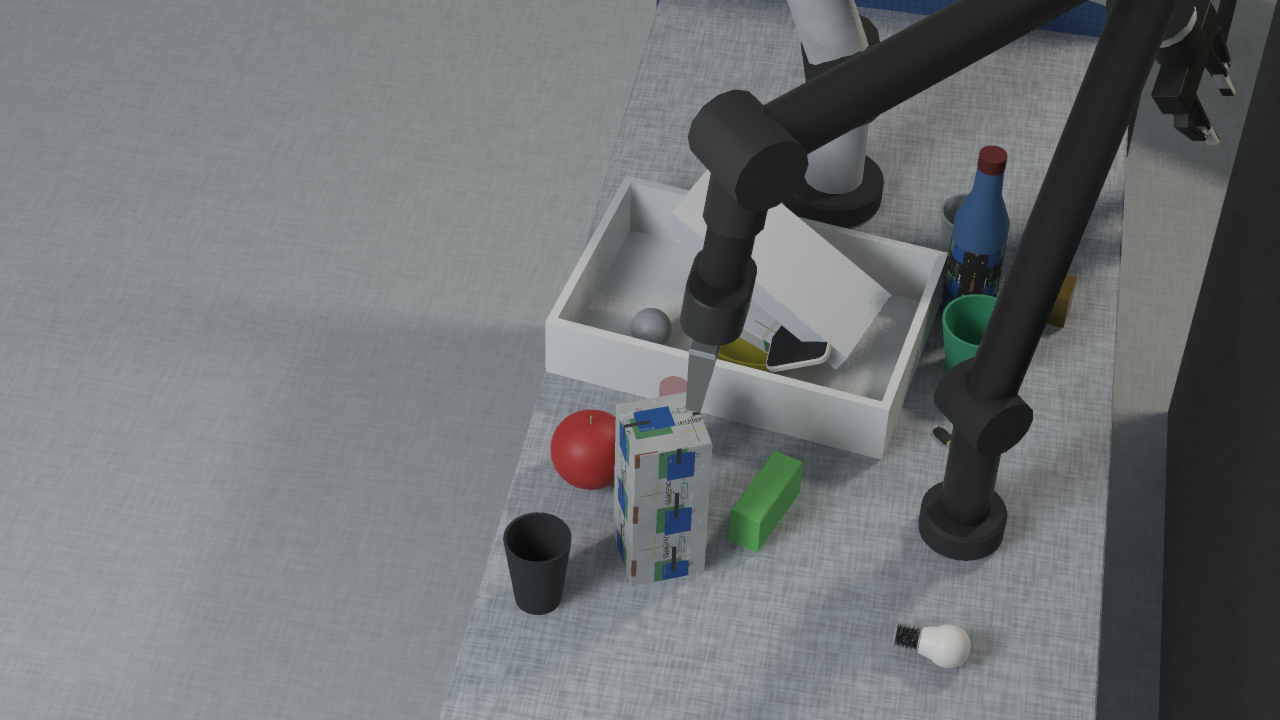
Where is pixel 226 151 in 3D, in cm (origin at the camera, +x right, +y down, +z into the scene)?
(-68.7, -34.6, 381.0)

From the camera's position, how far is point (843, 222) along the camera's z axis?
2677mm

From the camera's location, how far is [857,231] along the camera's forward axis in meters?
2.572

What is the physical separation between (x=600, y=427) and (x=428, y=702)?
808 mm

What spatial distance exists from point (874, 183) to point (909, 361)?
12.83 inches

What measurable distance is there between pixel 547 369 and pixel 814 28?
474 mm

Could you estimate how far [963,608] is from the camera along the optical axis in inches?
89.95

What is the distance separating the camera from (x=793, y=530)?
2353 mm

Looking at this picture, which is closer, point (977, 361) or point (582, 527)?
point (977, 361)

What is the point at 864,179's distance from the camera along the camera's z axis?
269.9 centimetres

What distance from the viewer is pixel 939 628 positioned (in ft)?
7.277

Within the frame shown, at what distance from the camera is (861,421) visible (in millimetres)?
2398

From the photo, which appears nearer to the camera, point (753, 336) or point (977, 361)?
point (977, 361)

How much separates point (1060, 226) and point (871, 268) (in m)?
0.536

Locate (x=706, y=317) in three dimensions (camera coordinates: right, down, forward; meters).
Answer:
(0.054, -0.035, 1.870)

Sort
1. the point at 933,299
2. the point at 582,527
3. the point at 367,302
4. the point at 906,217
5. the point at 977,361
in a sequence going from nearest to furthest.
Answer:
the point at 977,361, the point at 582,527, the point at 933,299, the point at 906,217, the point at 367,302

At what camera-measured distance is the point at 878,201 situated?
8.839ft
